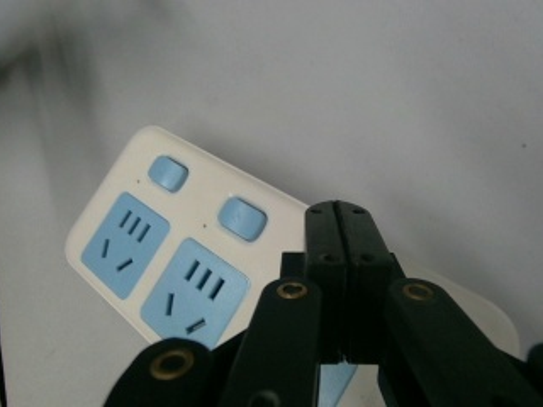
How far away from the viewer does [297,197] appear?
0.16 metres

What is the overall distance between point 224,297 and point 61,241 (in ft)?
0.43

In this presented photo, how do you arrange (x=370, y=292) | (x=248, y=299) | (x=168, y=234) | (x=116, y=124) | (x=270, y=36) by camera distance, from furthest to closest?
(x=116, y=124) → (x=270, y=36) → (x=168, y=234) → (x=248, y=299) → (x=370, y=292)

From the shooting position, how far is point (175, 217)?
0.15 metres

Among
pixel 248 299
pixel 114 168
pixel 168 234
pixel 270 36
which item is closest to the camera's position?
pixel 248 299

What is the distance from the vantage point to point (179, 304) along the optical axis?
13.3 centimetres

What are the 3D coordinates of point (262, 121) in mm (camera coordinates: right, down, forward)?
(-4, -40, 182)

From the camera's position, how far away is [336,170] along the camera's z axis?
0.516 ft

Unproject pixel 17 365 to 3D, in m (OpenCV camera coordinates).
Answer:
(-0.129, 0.083, 0.196)

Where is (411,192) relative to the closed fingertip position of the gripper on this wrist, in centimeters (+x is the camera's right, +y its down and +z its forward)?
(3.8, -1.1, 3.0)

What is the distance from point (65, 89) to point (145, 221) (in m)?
0.16

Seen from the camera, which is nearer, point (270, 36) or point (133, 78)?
point (270, 36)

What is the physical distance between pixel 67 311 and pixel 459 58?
0.22 m

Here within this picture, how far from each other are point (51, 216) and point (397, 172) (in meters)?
0.19

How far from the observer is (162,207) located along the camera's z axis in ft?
0.49

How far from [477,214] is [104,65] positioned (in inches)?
9.37

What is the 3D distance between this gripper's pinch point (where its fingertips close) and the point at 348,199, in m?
0.04

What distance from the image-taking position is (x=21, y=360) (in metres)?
0.20

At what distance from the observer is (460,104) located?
0.14m

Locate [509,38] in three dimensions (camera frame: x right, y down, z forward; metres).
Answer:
(0.098, -0.068, 0.144)

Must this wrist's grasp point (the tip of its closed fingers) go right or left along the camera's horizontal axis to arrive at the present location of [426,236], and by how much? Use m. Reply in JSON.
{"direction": "right", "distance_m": 0.041}

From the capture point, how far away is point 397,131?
15.1cm

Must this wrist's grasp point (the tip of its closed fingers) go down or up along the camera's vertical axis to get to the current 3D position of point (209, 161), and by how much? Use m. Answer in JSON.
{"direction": "up", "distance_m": 0.023}

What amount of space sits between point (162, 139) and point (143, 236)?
4.3 centimetres

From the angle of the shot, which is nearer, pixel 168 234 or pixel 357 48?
pixel 168 234

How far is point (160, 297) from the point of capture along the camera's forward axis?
137mm

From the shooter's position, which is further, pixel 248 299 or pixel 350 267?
pixel 248 299
